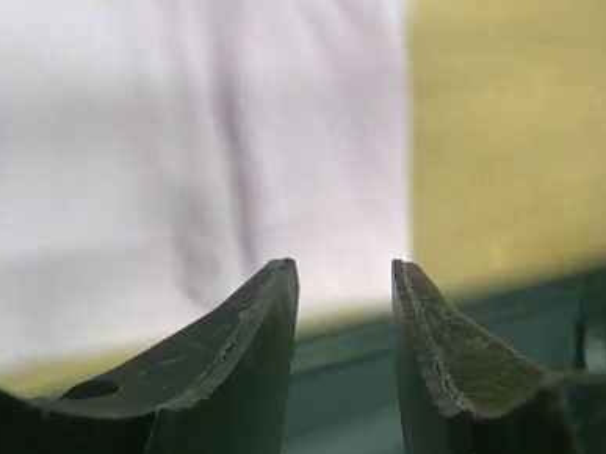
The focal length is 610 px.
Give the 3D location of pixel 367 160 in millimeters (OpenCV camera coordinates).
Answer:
(30, -31, 285)

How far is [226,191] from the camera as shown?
0.260 m

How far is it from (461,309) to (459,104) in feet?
0.373

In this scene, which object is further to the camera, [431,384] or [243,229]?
[243,229]

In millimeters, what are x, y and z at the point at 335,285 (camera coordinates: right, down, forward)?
(16, 28, 295)

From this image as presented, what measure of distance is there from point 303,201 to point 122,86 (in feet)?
0.293

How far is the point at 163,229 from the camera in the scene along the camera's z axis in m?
0.253

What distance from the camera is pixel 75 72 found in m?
0.223

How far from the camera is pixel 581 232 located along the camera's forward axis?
0.365m

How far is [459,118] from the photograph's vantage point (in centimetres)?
30.3

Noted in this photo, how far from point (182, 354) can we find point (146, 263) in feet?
0.552

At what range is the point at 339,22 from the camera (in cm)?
26.2

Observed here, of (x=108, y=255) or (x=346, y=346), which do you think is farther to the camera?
(x=346, y=346)

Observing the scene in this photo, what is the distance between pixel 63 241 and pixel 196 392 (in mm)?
182

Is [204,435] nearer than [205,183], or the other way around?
[204,435]

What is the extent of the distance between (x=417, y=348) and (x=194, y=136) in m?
0.178

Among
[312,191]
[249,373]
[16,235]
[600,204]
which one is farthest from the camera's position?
[600,204]

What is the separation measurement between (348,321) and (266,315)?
20.1 cm

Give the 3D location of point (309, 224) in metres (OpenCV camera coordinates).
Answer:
(0.003, -0.001, 0.281)

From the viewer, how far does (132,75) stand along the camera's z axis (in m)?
0.232

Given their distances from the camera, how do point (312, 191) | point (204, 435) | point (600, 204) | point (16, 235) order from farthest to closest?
point (600, 204), point (312, 191), point (16, 235), point (204, 435)

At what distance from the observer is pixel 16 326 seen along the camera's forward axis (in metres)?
0.238

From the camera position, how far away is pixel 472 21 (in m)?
0.292
